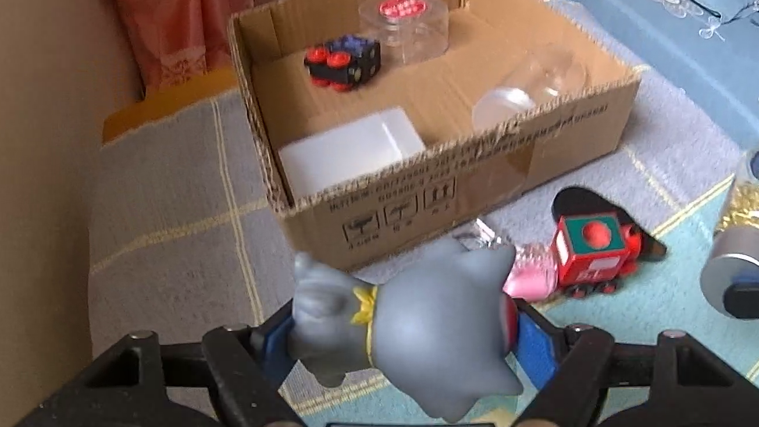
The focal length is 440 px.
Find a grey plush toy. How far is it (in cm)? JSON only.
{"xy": [438, 327], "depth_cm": 11.5}
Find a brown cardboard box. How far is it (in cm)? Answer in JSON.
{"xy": [367, 217], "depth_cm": 23.2}
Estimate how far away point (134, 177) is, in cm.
31.8
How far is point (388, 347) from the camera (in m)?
0.117
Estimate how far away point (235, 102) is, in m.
0.372
